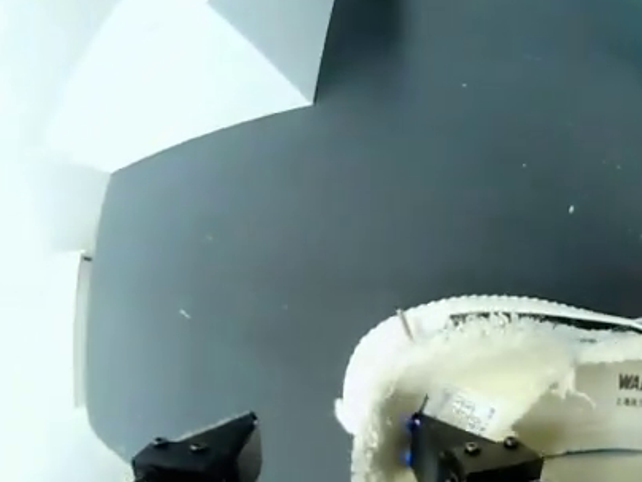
Range to the spot at pixel 143,86? Tell me briefly.

The depth is 25.2 cm.

In three-dimensional space, how far apart are the spot at pixel 143,86 and the spot at pixel 277,275? Tell me briefly.

Around 21.4 cm, point to point.

Give the depth of the spot at pixel 288,23 relative to the camera. Tell me briefly.

24.6 cm or so.

